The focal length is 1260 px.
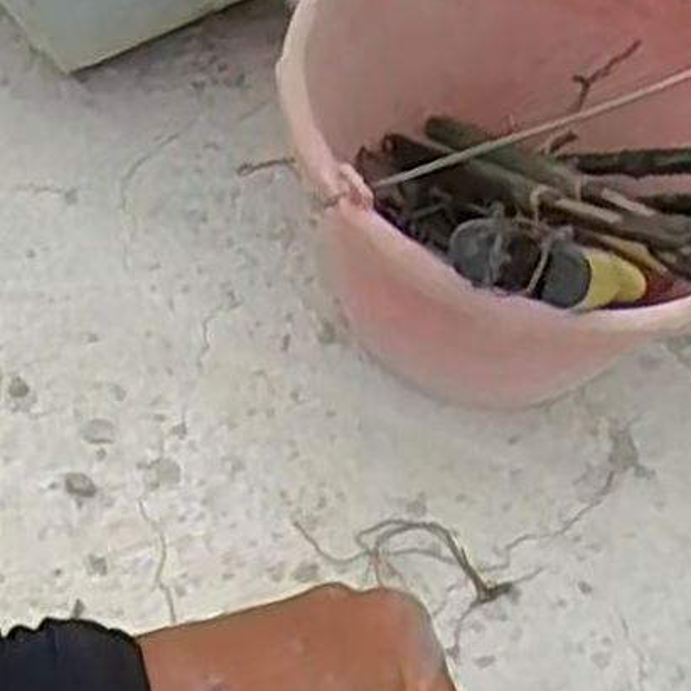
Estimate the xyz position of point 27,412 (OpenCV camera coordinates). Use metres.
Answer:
(-0.164, 0.034, 0.646)

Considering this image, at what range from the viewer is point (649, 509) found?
655mm

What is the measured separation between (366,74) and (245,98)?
0.473 feet

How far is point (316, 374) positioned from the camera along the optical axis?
0.679m

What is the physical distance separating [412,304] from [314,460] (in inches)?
4.68

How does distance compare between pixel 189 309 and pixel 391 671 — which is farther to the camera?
pixel 189 309

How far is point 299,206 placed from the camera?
0.742m

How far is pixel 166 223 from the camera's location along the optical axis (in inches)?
28.62

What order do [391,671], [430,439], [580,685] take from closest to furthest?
[391,671], [580,685], [430,439]

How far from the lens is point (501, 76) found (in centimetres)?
73.3

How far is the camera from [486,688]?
597 millimetres

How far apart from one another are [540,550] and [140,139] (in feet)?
1.115

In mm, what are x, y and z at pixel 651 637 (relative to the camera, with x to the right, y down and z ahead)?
(145, 139, 618)

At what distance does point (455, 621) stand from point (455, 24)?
32.0 cm

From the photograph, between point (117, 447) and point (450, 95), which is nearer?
point (117, 447)

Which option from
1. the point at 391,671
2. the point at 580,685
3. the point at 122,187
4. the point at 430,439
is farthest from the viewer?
the point at 122,187

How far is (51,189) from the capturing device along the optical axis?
72.7cm

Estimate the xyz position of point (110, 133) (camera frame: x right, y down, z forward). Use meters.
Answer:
(-0.144, -0.130, 0.763)

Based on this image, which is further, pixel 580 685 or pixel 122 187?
pixel 122 187

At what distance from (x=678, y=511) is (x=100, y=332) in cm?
31.4

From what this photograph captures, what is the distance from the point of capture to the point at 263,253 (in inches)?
28.51

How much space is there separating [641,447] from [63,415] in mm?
302

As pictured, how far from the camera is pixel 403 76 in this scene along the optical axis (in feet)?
2.332
